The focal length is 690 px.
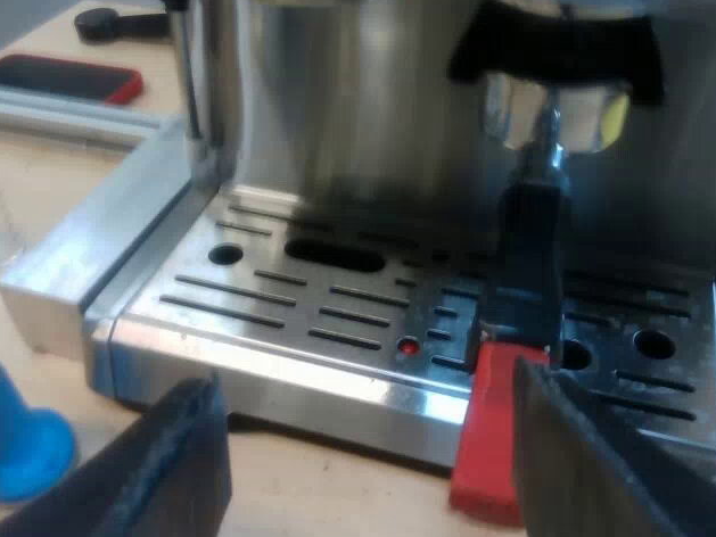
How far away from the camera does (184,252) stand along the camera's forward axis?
0.38 meters

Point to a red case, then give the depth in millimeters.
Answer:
[70, 75], 618 millimeters

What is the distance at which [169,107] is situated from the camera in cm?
60.8

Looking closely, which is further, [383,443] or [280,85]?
[280,85]

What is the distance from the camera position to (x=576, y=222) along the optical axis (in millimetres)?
367

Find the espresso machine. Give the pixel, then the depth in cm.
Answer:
(337, 145), 38.0 cm

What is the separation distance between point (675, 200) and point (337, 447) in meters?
0.21

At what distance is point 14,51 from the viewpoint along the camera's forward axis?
69.4 cm

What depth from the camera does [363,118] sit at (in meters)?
0.36

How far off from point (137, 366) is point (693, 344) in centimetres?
26.4

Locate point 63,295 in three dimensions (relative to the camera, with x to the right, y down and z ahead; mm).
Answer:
(-150, 14, 360)

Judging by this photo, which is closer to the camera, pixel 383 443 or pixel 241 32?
pixel 383 443

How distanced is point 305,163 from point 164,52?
365 mm

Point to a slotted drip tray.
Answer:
(290, 304)

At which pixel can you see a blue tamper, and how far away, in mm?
(25, 445), 319 mm

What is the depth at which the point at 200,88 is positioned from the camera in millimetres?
375

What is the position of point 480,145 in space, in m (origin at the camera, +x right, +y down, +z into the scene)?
(0.063, -0.063, 0.355)

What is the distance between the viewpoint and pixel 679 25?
0.974ft

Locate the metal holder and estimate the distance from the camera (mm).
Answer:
[529, 257], 219 mm

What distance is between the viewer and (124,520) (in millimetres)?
76

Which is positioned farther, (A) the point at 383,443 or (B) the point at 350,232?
(B) the point at 350,232

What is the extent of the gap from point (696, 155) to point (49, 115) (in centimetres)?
45.1
